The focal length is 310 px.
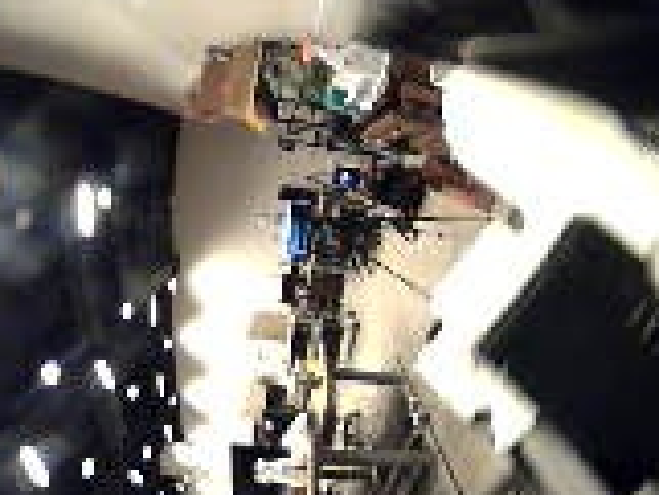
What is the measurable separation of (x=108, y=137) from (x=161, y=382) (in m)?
4.857

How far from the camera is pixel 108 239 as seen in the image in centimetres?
429.1

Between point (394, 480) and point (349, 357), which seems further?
point (349, 357)

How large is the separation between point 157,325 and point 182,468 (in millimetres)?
3475

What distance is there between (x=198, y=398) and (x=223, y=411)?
2.117ft

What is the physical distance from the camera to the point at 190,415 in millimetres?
6231

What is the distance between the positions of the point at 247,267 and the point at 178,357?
271.4cm

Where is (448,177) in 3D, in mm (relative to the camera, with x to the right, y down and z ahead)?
(650, -396, 1645)

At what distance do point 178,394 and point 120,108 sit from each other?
19.755 feet

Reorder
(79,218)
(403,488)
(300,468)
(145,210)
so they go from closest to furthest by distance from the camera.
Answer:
1. (300,468)
2. (403,488)
3. (79,218)
4. (145,210)

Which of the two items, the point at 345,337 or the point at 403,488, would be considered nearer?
the point at 403,488

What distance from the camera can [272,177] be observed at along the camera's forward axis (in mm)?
5931

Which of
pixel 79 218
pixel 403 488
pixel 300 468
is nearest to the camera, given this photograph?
pixel 300 468

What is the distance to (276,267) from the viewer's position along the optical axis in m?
6.021

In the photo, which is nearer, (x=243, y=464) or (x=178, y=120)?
(x=243, y=464)

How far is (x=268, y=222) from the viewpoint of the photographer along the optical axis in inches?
236.66

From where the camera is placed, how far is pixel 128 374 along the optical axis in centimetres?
466.5

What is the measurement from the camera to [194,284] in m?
6.196

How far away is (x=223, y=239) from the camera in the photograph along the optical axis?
610.8 cm

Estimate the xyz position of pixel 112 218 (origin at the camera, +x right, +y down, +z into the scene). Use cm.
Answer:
(-346.4, -54.6, 438.9)

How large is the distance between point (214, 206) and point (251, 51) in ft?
15.400

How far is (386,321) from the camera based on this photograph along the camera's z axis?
3043mm

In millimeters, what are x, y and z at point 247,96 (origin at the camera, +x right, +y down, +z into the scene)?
(-505, -950, 1822)
